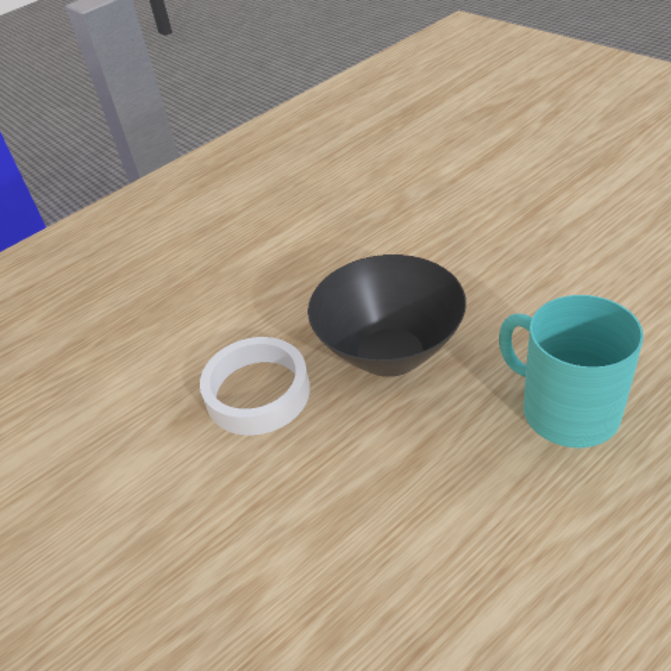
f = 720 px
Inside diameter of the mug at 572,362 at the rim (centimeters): 7.2
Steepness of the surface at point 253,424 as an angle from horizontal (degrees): 89
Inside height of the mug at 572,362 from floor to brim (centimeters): 8.7
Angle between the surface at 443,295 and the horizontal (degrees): 60
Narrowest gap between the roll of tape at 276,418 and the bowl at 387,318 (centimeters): 2.7
